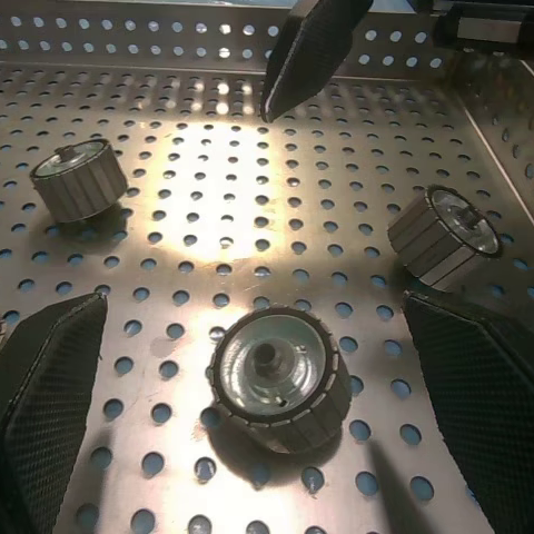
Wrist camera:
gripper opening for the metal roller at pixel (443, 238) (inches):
1.4
